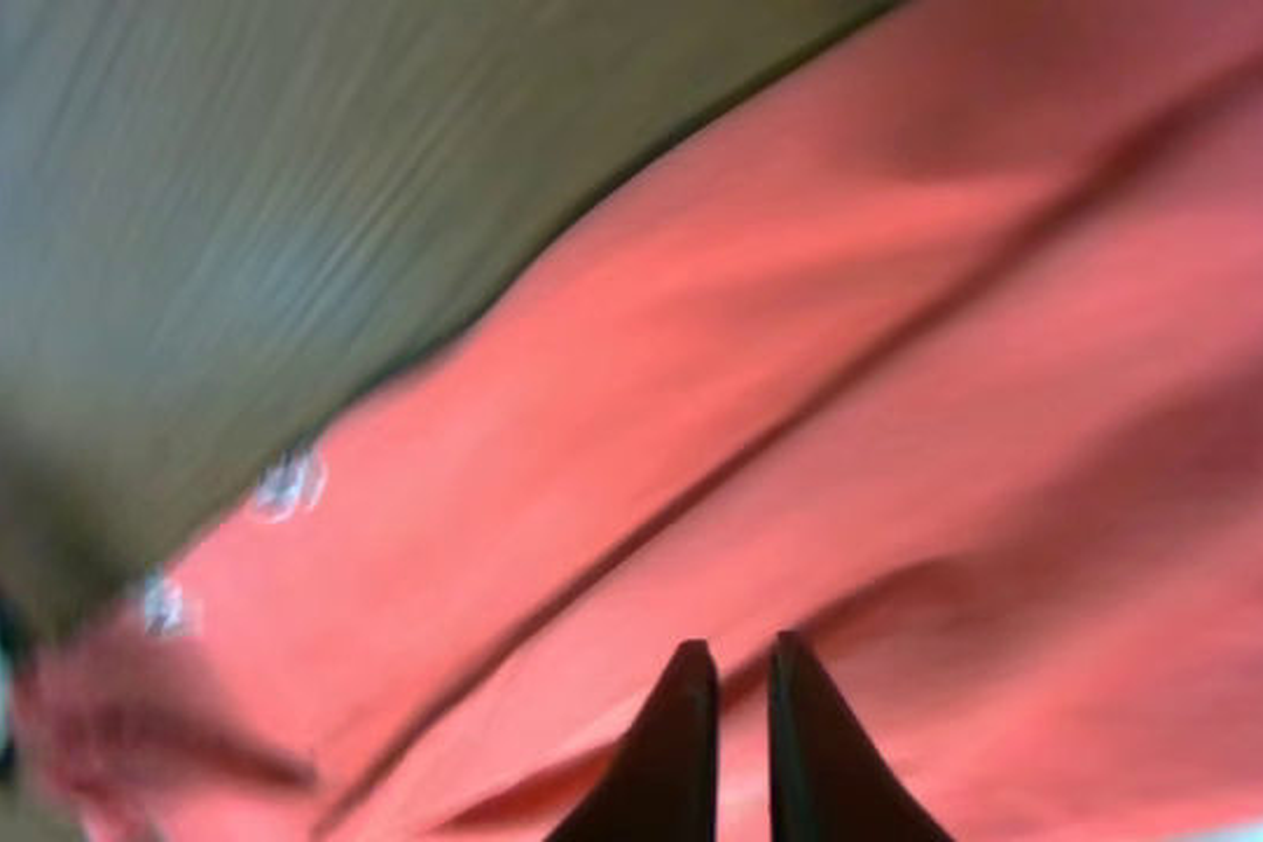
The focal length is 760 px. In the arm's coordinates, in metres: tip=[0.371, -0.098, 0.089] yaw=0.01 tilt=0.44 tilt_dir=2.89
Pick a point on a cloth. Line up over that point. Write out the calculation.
Cloth: pixel (981, 384)
Where the gripper would land: (913, 445)
Offset right in the image ≈ 0.014 m
Offset up in the image ≈ 0.017 m
Image right, in the arm's axes = (cos(yaw), sin(yaw)) = (cos(0.01), sin(0.01)) = (1.000, 0.010)
Image up, in the arm's axes = (-sin(yaw), cos(yaw)) = (-0.010, 1.000)
Move = offset right · image right + offset up · image up = 0.014 · (1.000, 0.010) + 0.017 · (-0.010, 1.000) = (0.014, 0.017) m
Goal = tip + move = (0.371, -0.098) + (0.014, 0.017) = (0.385, -0.081) m
Length of the move = √(0.014² + 0.017²) = 0.022 m
Lined up before the move (within 0.02 m)? 0.022 ≥ 0.02, so no
